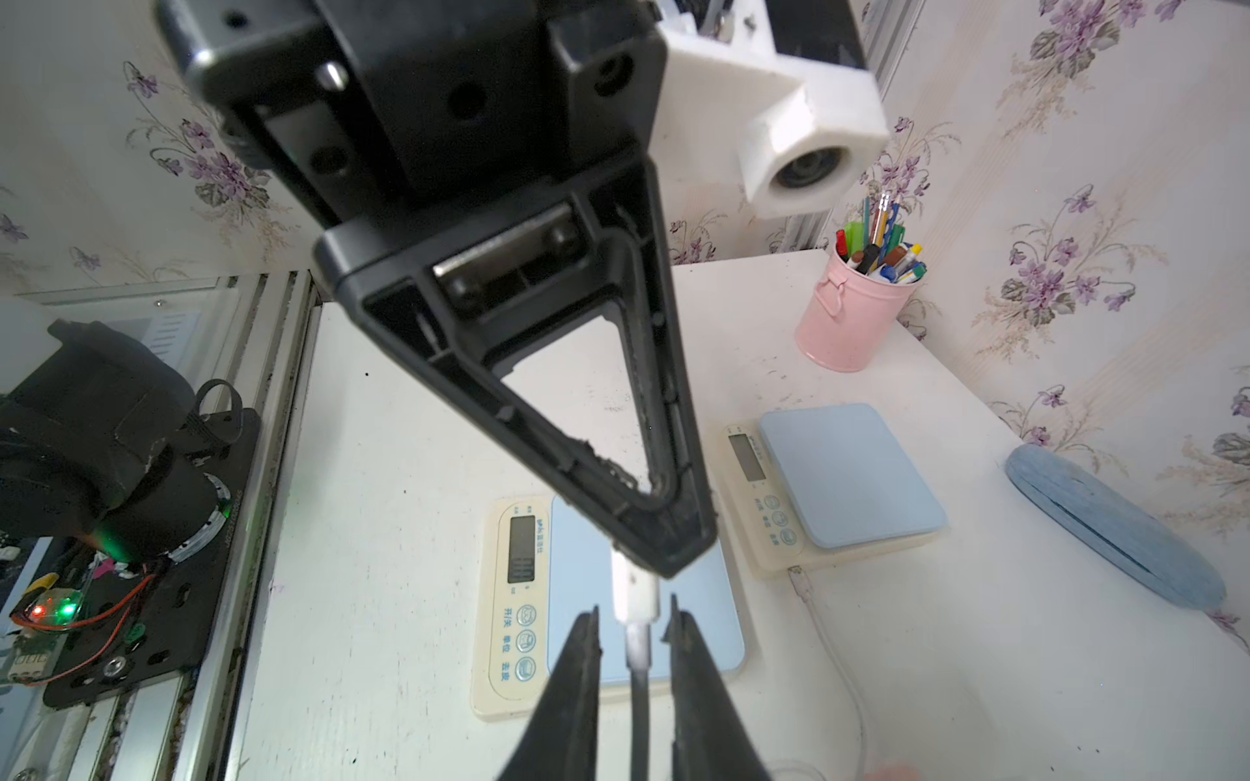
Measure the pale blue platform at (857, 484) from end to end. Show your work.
Actual size ≈ 12.1 cm
Opposite edges: (822, 407), (883, 539)
Apparent size = √((883 - 822)² + (539 - 407)²) = 145 px
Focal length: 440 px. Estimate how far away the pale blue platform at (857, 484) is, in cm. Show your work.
Depth = focal length × actual size / apparent size = 440 × 12.1 / 145 = 36.7 cm
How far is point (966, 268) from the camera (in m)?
0.535
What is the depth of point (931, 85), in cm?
53.7
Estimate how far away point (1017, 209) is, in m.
0.480
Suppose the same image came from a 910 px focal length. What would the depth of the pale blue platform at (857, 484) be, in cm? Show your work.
Depth = focal length × actual size / apparent size = 910 × 12.1 / 145 = 75.9 cm
